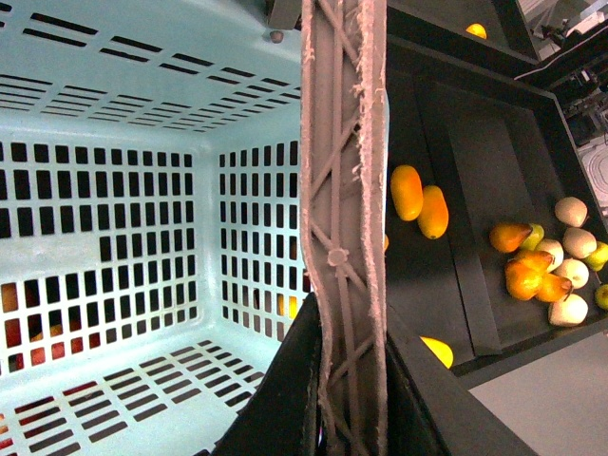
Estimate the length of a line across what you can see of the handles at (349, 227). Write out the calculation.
Physical size: about 1.7 cm
Edge pixels: (300, 227), (383, 228)
Size in pixels = sqrt((383 - 300)^2 + (228 - 227)^2) = 83 px
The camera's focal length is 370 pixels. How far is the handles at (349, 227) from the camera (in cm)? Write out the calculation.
Distance from the camera = focal length * physical size / size in pixels = 370 * 1.7 / 83 = 7.6 cm
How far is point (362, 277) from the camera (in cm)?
7.4
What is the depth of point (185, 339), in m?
0.353
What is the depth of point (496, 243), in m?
0.844
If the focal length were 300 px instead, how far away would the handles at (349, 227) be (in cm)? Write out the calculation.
Distance from the camera = focal length * physical size / size in pixels = 300 * 1.7 / 83 = 6.1 cm
